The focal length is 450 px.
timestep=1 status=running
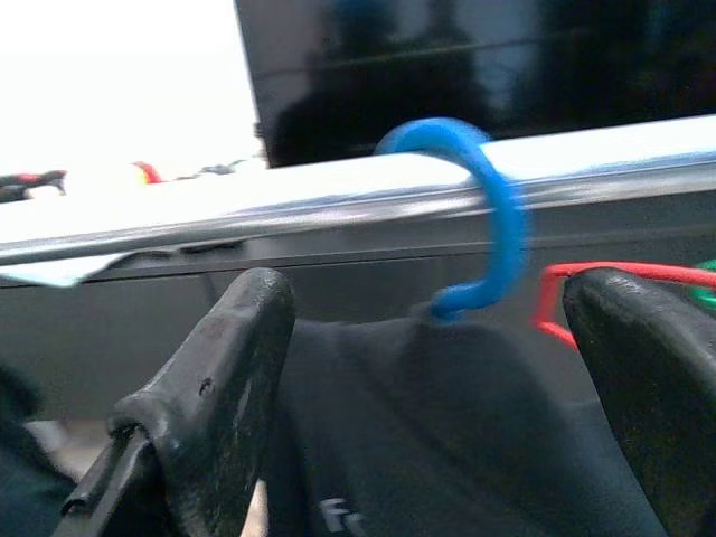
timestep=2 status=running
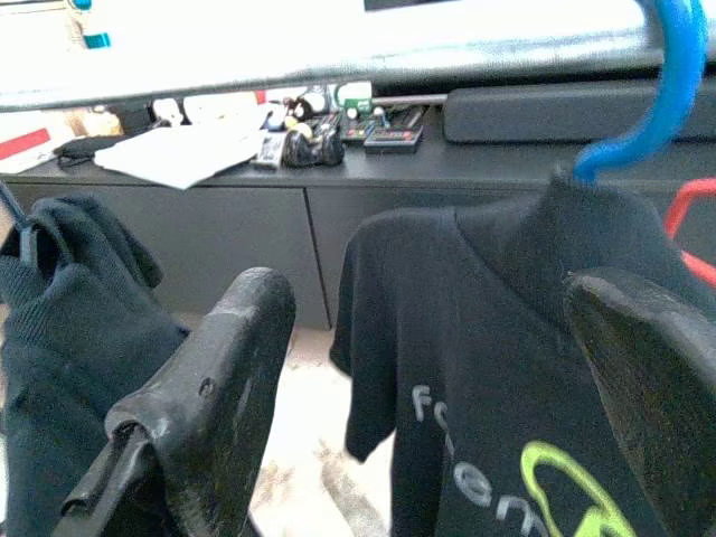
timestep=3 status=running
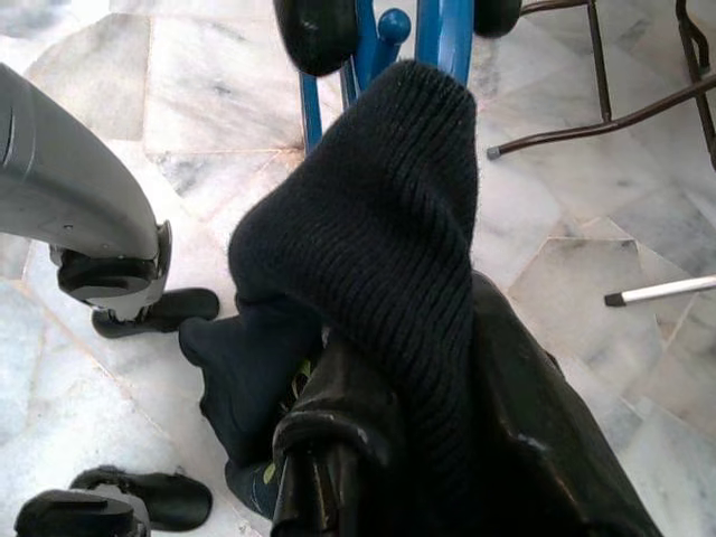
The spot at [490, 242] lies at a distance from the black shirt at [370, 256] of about 89 cm.
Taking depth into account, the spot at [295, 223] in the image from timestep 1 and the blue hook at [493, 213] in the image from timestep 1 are 6 cm apart.
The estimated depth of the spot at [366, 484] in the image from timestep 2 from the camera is 90 cm.
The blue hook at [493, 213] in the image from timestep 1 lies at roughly 12 cm from the camera.
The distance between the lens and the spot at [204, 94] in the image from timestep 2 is 18 cm.
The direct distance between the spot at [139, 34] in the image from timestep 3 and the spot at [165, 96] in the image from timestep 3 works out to 18 cm.
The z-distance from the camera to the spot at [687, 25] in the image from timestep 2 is 12 cm.
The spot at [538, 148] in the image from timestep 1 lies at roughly 13 cm from the camera.
